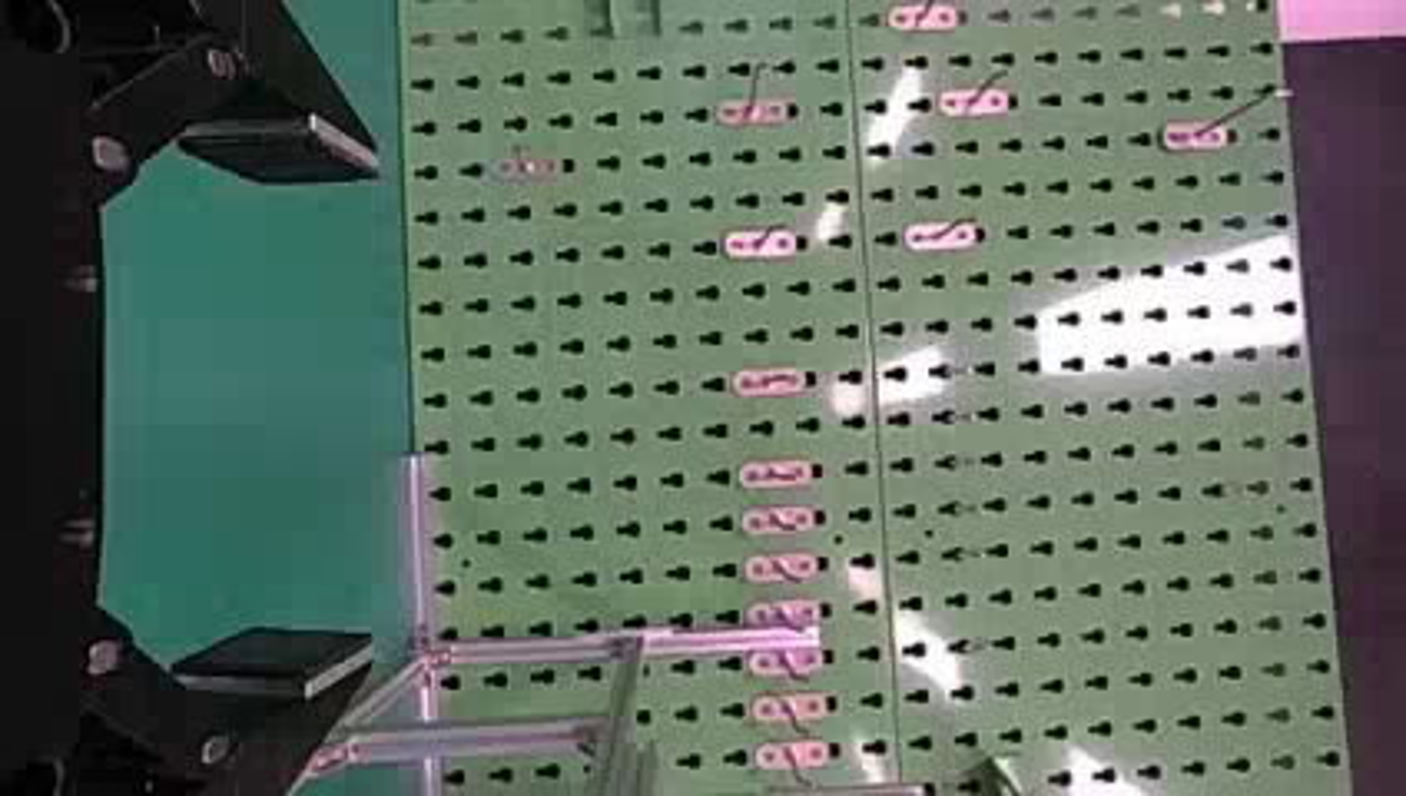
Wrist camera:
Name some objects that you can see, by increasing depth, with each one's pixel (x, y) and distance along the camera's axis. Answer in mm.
- pink pegboard hook: [797, 664]; 749 mm
- pink pegboard hook: [764, 568]; 752 mm
- pink pegboard hook: [761, 522]; 754 mm
- pink pegboard hook: [757, 475]; 756 mm
- pink pegboard hook: [754, 383]; 760 mm
- green pegboard: [936, 343]; 770 mm

